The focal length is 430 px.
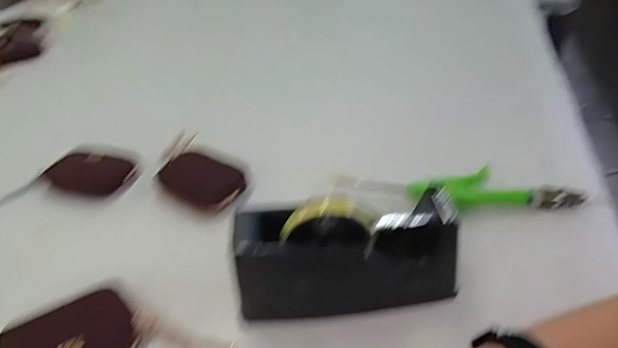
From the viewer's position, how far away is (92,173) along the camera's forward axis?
56.1 cm

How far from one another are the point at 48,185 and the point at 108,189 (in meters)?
0.087

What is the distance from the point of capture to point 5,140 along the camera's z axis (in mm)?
625

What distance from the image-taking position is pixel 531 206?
483 millimetres

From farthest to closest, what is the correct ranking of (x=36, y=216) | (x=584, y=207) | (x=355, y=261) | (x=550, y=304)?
(x=36, y=216), (x=584, y=207), (x=550, y=304), (x=355, y=261)

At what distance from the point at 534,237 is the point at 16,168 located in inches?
25.58

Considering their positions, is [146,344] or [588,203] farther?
[588,203]

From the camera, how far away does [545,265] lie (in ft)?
1.422

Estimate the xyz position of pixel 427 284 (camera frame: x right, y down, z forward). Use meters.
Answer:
(0.108, 0.101, 0.395)

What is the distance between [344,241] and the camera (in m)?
0.373

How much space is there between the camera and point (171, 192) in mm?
531

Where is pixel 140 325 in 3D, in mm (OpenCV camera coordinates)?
(-154, 138, 394)

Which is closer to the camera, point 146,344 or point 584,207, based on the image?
point 146,344

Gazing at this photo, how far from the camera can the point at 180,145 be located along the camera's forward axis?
1.908ft

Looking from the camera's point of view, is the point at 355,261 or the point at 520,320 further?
the point at 520,320

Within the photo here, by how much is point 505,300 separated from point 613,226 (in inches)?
5.69

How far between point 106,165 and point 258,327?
32.1 cm

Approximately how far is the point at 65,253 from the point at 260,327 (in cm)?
27.3

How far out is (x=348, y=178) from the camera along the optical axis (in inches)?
20.21

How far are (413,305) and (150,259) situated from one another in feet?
0.936

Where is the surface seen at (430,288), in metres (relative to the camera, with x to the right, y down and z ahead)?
(0.112, 0.105, 0.398)

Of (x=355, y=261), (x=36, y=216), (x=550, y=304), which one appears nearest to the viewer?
(x=355, y=261)

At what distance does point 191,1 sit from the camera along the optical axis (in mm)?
1448
